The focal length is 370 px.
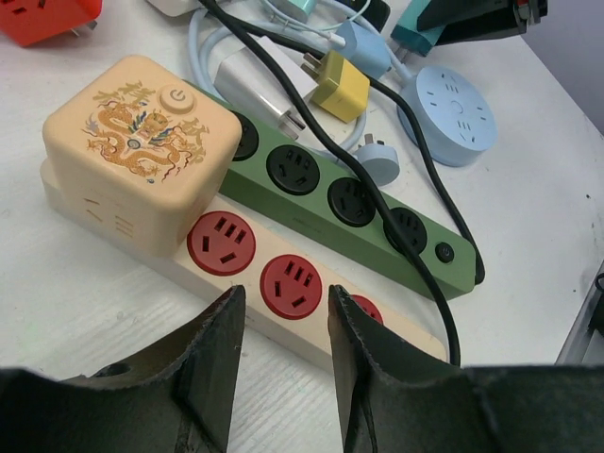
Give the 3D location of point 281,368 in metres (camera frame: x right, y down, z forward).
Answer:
(-0.015, 0.079, 0.208)

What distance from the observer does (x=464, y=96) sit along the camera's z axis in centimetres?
36.4

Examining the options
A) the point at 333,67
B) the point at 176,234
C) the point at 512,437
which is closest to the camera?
the point at 512,437

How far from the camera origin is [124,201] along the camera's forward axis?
0.446 ft

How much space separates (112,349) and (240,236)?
83 mm

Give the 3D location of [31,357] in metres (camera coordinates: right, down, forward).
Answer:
(-0.123, 0.057, 0.162)

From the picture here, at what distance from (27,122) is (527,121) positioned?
507mm

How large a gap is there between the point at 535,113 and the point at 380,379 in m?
0.534

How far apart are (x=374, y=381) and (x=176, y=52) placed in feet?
0.910

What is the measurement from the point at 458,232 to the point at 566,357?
142mm

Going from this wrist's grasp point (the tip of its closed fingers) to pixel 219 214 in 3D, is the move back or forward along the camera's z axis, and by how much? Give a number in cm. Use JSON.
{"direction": "forward", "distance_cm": 4.8}

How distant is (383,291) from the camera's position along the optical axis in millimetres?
259

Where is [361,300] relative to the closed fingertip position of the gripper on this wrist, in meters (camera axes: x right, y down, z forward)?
(0.040, 0.017, 0.066)

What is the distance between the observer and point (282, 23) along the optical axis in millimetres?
324

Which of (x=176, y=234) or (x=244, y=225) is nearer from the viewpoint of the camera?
(x=176, y=234)

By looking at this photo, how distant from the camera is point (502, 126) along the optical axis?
1.397 feet

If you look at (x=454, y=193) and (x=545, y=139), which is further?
(x=545, y=139)

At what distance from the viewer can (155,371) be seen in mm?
70

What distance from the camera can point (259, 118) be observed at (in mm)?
257

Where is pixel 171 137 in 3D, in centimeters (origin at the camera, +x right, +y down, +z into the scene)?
(-5.1, -3.4, 13.6)

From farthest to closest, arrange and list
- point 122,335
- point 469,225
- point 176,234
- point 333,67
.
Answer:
point 469,225, point 333,67, point 122,335, point 176,234

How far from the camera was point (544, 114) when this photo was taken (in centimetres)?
48.6

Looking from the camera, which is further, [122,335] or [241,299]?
[122,335]

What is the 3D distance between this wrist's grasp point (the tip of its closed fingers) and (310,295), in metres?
0.053

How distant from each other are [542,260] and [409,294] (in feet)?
0.593

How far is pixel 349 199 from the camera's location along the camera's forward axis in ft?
0.784

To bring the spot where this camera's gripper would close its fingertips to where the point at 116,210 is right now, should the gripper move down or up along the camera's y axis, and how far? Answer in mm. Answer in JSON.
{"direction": "up", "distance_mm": 32}
